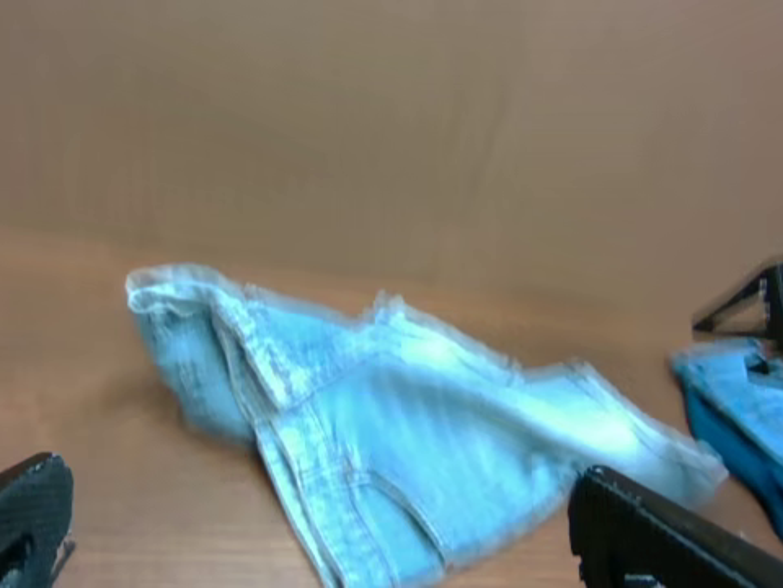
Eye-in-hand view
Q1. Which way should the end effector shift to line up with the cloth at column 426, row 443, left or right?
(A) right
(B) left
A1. A

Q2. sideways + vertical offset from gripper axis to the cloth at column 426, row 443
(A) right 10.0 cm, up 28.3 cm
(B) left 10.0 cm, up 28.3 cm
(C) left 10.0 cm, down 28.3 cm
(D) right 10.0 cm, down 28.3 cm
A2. D

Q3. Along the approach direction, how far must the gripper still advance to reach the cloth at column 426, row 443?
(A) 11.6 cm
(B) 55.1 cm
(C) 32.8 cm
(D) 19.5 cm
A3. C

